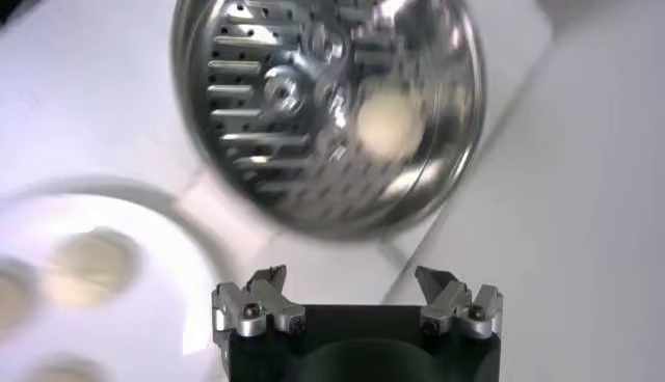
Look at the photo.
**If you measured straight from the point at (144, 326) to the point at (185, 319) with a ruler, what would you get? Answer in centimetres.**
4.6 cm

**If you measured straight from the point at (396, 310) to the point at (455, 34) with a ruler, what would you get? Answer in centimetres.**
33.2 cm

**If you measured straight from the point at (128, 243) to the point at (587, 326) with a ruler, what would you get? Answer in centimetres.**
51.8 cm

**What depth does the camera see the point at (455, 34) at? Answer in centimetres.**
37.5 cm

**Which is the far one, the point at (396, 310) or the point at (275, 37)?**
the point at (275, 37)

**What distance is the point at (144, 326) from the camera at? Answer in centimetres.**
41.6 cm

